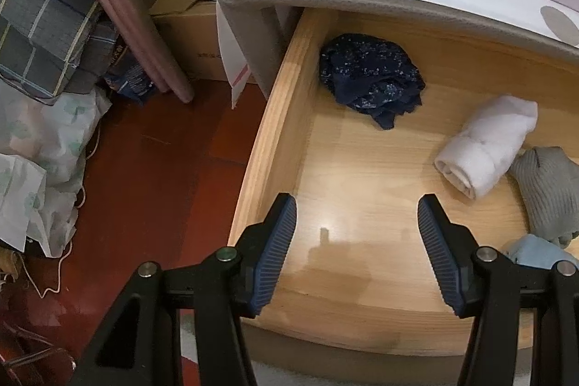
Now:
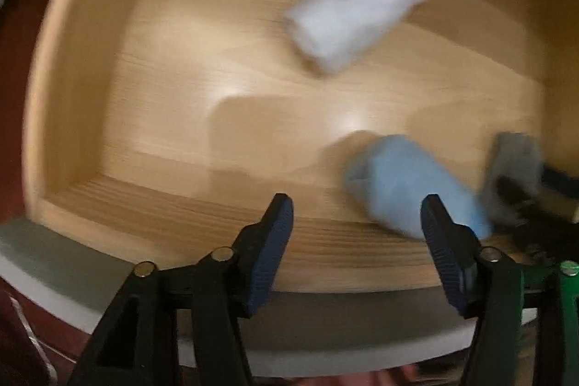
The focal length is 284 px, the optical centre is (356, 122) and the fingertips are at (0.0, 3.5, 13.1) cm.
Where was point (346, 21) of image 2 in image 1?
[488, 158]
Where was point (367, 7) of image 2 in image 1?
[500, 146]
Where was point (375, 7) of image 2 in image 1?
[505, 144]
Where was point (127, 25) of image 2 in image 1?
[302, 169]
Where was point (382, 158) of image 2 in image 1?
[520, 253]
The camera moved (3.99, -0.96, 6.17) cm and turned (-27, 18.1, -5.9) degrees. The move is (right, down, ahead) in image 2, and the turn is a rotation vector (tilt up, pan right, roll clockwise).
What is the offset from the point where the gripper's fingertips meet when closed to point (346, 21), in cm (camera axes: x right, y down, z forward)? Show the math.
Same point in image 1: (488, 158)
Lens distortion: too large to triangulate
Depth by eye ≈ 14.1 cm
Right of the camera ≈ -0.5 cm
Down from the camera ≈ -5.2 cm
From the fingertips = (right, down, depth) - fingertips = (-0.5, -5.2, 14.1) - (0.0, 3.5, 13.1) = (-0.5, -8.7, 1.0) cm
Between the fingers? no
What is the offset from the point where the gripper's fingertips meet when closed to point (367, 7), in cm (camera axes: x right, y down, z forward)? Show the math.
Same point in image 1: (500, 146)
Lens distortion: too large to triangulate
Depth by eye ≈ 14.2 cm
Right of the camera ≈ 0.6 cm
Down from the camera ≈ -6.1 cm
From the fingertips = (right, down, depth) - fingertips = (0.6, -6.1, 14.2) - (0.0, 3.5, 13.1) = (0.6, -9.6, 1.1) cm
Between the fingers? no
